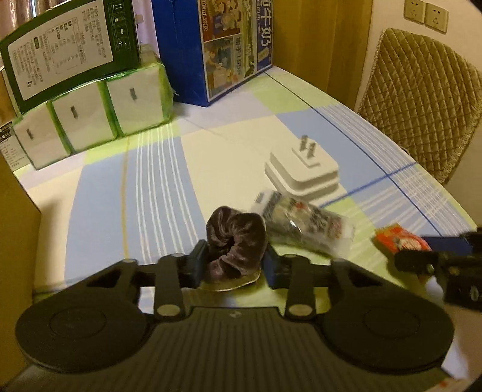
Check whether the width of the dark brown velvet scrunchie located at [236, 236] is under 8.9 cm. Return a boolean.
Answer:
True
The dark brown velvet scrunchie located at [236, 236] vs the box located at [213, 44], which is nearer the lens?
Answer:
The dark brown velvet scrunchie.
